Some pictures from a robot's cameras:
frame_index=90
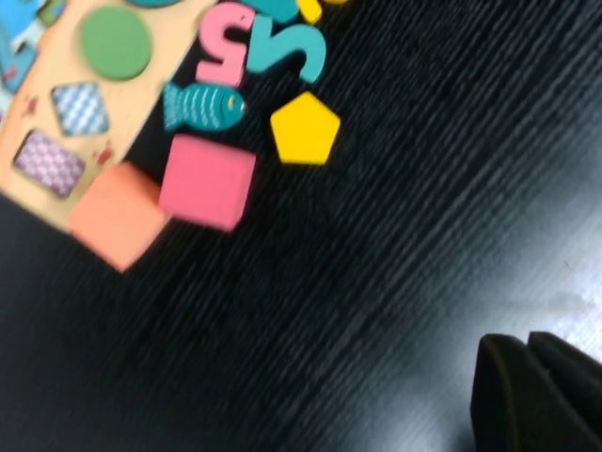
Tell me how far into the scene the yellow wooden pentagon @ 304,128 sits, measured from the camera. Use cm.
27cm.
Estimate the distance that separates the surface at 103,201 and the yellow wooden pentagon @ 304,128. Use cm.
10cm.
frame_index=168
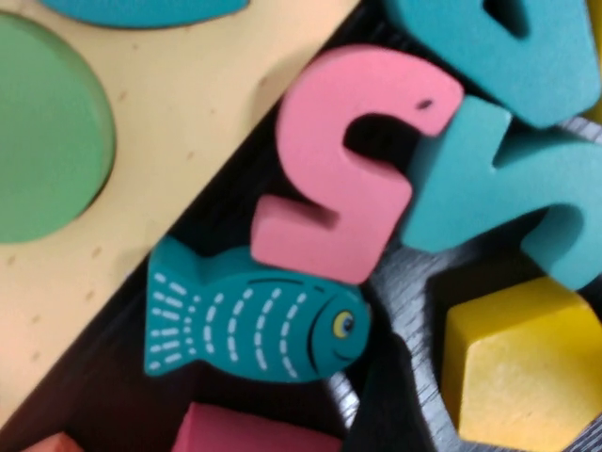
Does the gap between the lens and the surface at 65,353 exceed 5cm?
Yes.
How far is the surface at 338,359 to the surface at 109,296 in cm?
4cm.
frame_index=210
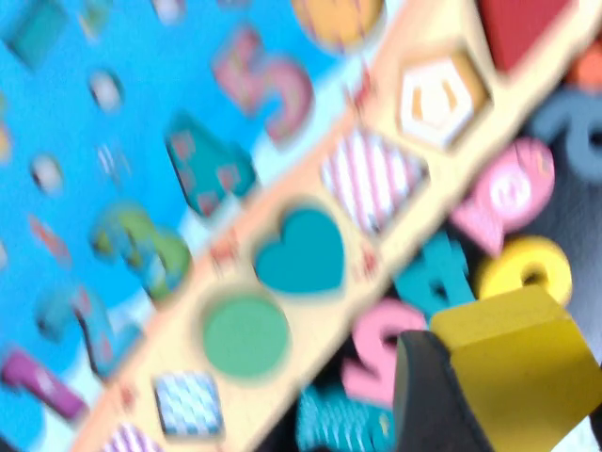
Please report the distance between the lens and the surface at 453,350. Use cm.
10cm.
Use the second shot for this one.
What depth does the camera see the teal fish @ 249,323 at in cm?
10cm.
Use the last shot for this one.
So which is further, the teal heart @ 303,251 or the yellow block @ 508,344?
The teal heart.
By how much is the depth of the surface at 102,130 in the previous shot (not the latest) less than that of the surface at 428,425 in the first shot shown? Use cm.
21cm.
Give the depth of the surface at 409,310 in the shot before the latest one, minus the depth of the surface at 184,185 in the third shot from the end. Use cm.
-16cm.
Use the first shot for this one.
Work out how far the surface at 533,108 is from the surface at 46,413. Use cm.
29cm.
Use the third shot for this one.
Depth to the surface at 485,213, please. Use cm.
21cm.
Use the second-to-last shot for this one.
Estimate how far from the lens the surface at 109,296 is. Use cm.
10cm.
